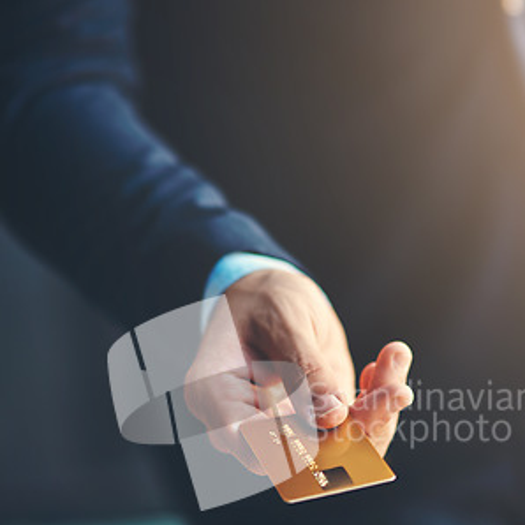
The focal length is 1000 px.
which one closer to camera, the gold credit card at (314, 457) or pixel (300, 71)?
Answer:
the gold credit card at (314, 457)
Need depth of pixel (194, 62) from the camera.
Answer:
67.6 centimetres
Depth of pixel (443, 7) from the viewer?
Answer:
64.5 centimetres
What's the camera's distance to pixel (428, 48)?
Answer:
65.9 centimetres
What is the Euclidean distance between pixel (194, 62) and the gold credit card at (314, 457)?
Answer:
32.9 centimetres
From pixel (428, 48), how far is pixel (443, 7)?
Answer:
2.7 centimetres
